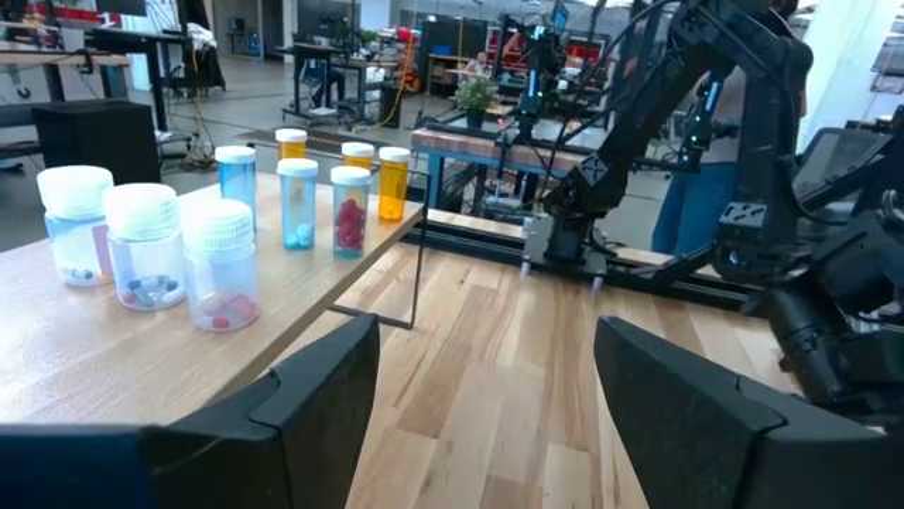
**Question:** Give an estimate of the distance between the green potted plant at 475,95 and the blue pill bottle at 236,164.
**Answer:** 168.4 centimeters.

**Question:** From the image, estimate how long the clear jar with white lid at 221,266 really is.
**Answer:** 6.8 centimeters.

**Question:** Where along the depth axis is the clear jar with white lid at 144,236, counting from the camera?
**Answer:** 23.2 centimeters.

